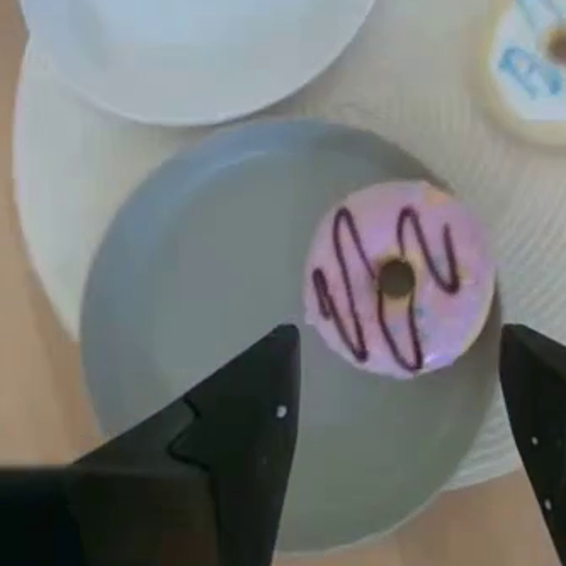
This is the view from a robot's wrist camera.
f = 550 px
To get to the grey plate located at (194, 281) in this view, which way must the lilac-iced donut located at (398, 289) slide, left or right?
left

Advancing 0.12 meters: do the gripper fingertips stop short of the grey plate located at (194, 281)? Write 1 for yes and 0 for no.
1

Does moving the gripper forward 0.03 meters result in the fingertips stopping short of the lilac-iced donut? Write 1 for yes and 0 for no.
1

